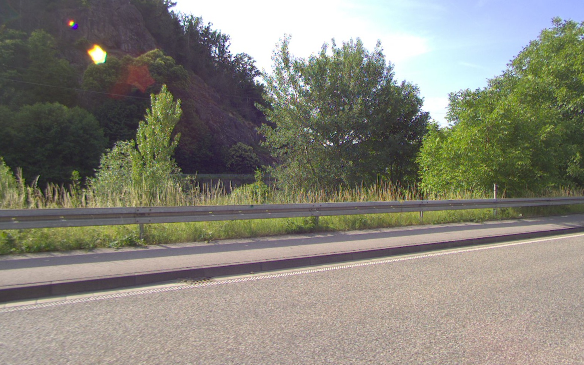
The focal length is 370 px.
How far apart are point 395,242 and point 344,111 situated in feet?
62.1

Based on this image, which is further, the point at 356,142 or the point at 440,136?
the point at 356,142

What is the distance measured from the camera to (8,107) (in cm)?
5388

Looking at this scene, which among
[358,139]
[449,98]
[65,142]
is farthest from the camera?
[65,142]

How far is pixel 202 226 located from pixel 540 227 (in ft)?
30.7

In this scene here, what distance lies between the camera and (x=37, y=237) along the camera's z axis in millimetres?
5769

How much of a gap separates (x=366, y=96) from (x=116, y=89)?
67.3m

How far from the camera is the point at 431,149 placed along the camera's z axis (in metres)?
15.9

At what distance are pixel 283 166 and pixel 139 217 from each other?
21.9 meters

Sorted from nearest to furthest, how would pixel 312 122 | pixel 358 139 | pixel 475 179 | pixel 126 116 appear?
pixel 475 179
pixel 312 122
pixel 358 139
pixel 126 116

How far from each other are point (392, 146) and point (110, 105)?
6246cm

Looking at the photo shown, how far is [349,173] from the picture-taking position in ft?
89.3

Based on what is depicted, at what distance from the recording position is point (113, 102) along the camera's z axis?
241 ft

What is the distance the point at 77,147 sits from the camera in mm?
60220

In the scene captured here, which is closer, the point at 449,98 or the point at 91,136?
the point at 449,98

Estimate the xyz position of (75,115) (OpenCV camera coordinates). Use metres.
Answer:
(-35.37, -10.52, 58.54)

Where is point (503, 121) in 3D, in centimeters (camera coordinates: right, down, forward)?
(810, -225, 1477)

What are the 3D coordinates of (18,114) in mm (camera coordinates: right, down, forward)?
(-41766, -10010, 54306)

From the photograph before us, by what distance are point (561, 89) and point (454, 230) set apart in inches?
710

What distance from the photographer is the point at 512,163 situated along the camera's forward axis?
16332 mm

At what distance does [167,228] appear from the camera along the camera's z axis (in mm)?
7278

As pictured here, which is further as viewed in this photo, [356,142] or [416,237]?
[356,142]

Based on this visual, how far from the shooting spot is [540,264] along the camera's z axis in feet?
21.1
